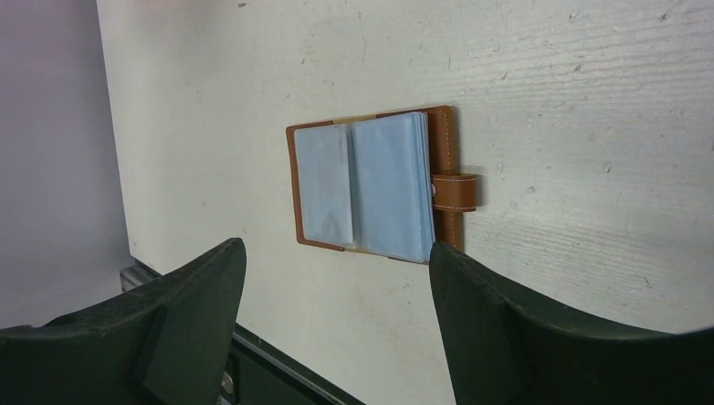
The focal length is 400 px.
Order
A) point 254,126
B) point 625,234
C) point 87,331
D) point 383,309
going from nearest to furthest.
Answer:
point 87,331
point 625,234
point 383,309
point 254,126

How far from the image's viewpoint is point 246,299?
44.8cm

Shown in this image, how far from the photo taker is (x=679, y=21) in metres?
0.171

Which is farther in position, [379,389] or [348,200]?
[379,389]

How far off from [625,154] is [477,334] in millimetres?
147

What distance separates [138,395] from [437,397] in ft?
0.872

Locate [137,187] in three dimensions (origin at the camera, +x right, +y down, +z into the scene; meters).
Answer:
(-0.350, -0.023, 0.617)

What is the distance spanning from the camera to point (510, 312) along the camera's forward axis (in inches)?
3.21

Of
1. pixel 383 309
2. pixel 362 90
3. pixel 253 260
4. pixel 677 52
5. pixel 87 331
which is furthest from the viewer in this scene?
pixel 253 260

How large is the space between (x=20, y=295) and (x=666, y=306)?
2.679 ft

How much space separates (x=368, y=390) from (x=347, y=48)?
28.0 centimetres

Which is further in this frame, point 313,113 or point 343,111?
point 313,113

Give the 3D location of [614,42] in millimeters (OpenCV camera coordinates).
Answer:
(121, -75, 187)

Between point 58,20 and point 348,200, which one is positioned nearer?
point 348,200

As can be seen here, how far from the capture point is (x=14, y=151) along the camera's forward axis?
583 mm

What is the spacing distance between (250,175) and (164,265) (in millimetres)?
300

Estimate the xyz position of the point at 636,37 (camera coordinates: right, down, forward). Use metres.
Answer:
(0.127, -0.075, 0.181)

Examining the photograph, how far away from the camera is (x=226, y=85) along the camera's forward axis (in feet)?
1.316

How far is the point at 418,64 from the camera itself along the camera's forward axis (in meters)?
0.255

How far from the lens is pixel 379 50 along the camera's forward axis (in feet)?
0.894

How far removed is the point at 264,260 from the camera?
41.2 cm

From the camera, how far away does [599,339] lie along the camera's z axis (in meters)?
0.053

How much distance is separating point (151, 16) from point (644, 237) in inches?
21.84
